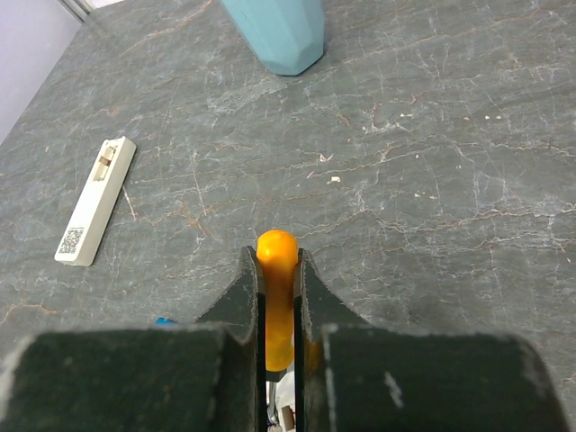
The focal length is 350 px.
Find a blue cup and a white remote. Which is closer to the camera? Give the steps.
Blue cup: at (283, 31), depth ≈ 30.0 cm
White remote: at (81, 240), depth ≈ 34.4 cm
Compare the depths: 30.0 < 34.4
Answer: blue cup
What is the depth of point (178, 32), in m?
0.498
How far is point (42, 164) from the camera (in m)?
0.489
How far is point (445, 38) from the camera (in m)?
0.299
